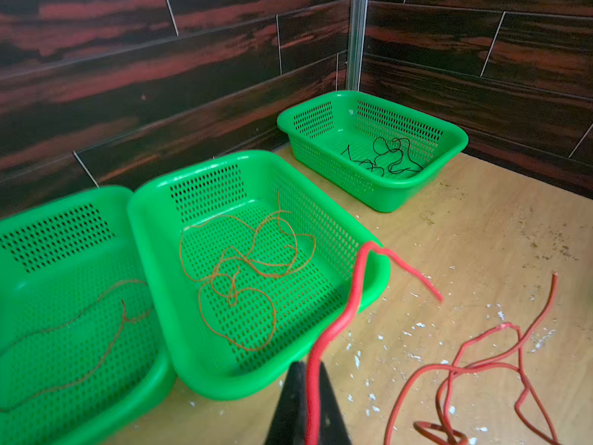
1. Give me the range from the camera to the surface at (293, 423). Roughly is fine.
7 cm
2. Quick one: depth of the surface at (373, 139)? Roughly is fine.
68 cm
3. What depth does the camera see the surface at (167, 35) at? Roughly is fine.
45 cm
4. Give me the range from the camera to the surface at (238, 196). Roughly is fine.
52 cm
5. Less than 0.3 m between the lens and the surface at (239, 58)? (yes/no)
No
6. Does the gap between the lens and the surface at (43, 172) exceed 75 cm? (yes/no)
No
